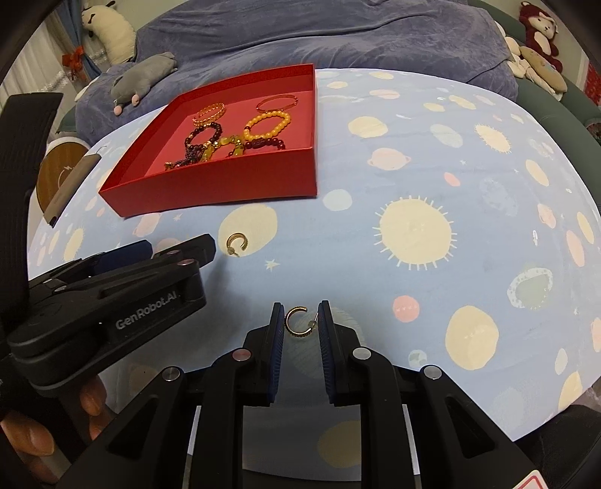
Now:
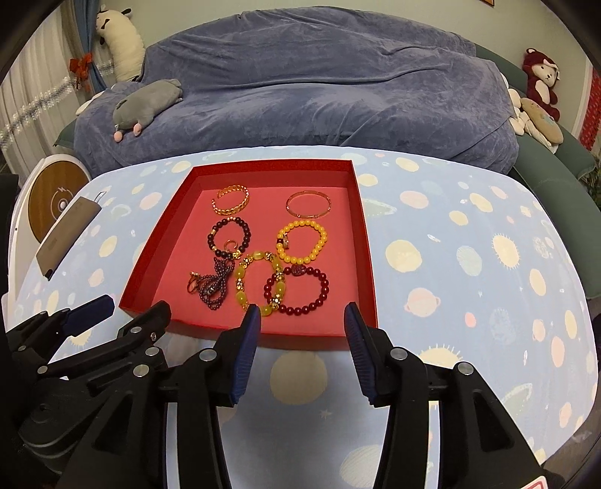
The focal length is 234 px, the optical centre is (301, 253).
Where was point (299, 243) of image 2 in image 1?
[264, 127]
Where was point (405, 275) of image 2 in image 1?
[368, 140]
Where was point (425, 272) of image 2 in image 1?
[392, 138]
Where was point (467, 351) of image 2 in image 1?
[452, 207]
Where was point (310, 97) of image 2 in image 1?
[298, 46]
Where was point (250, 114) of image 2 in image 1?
[241, 68]
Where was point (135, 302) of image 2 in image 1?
[115, 193]
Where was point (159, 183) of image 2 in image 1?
hidden
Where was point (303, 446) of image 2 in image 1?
[243, 305]
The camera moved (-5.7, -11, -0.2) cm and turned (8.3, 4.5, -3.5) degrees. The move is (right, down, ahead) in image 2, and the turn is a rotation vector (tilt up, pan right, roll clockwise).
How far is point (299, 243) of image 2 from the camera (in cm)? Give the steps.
In image 1: (264, 127)
Lens distortion: too large to triangulate
Estimated depth ≈ 27.7 cm
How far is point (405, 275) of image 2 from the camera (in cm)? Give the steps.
In image 1: (368, 140)
Lens distortion: too large to triangulate
Estimated depth ≈ 24.6 cm
